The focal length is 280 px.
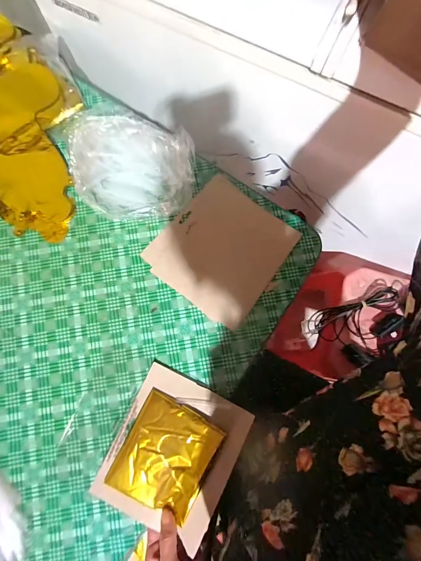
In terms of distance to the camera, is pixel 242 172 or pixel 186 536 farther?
pixel 242 172

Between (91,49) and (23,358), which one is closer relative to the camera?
(23,358)

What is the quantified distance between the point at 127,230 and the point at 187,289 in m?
0.139

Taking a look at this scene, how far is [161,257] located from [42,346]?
22.5 cm

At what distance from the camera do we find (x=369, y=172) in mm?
498

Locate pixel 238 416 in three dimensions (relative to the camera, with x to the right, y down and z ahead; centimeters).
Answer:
(4.0, 19.0, 38.7)

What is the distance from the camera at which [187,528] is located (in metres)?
0.367

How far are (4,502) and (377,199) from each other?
77.4 cm

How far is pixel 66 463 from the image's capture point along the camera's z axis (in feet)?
1.272

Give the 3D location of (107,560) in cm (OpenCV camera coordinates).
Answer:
(-13.6, 36.9, 36.4)

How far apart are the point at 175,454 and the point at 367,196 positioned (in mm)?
564

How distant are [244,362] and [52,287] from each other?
32.0cm

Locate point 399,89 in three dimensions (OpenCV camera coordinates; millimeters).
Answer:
(249, -252, 364)

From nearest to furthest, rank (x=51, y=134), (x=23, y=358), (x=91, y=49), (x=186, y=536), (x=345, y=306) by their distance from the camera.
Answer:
1. (x=186, y=536)
2. (x=23, y=358)
3. (x=51, y=134)
4. (x=91, y=49)
5. (x=345, y=306)

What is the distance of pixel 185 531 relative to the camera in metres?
0.367

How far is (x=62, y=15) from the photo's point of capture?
498 millimetres

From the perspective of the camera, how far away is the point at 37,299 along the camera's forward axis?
0.430 metres

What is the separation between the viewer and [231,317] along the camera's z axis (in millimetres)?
425

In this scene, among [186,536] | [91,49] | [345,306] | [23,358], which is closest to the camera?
[186,536]

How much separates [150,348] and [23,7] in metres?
0.783

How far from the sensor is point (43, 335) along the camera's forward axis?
1.377ft

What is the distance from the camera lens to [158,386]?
1.336 ft
